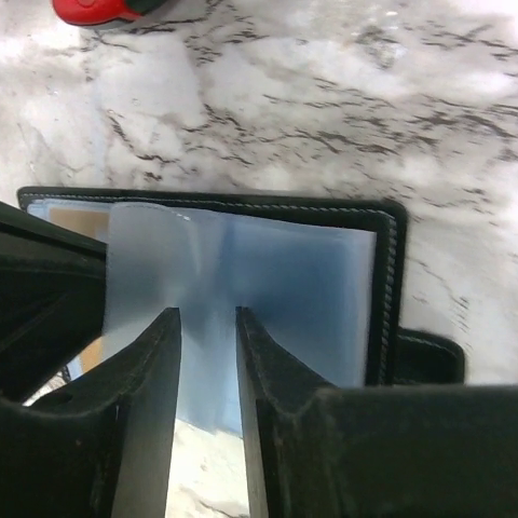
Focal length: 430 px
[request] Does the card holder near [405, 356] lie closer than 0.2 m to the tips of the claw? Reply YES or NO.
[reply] YES
